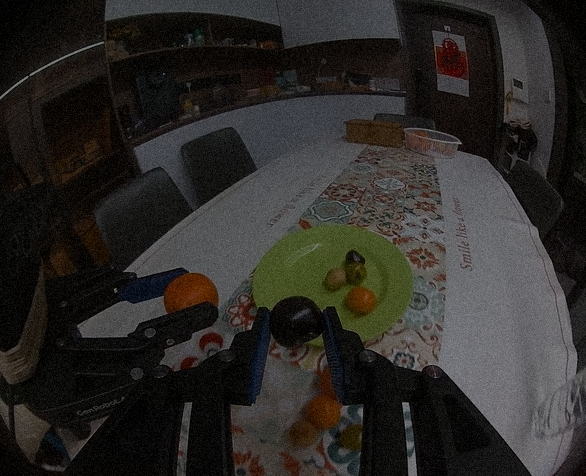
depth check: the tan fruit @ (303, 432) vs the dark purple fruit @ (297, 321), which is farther tan fruit
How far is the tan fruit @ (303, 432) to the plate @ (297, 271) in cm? 22.5
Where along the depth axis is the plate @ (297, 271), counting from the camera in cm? 33.6
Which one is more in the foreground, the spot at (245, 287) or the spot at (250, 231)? spot at (245, 287)
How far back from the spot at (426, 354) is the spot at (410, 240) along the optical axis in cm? 15.6
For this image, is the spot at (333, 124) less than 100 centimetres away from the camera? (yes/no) No
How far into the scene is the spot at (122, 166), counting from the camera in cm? 84.7
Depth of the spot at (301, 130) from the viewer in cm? 177.2
